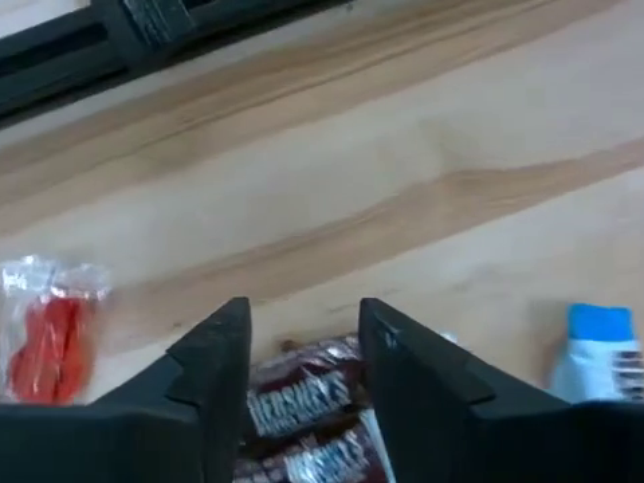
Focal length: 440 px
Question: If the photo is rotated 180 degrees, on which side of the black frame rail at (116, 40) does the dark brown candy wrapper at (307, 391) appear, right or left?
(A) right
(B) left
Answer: (B) left

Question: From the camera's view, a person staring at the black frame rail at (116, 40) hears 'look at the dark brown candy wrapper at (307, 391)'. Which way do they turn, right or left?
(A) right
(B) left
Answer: (A) right

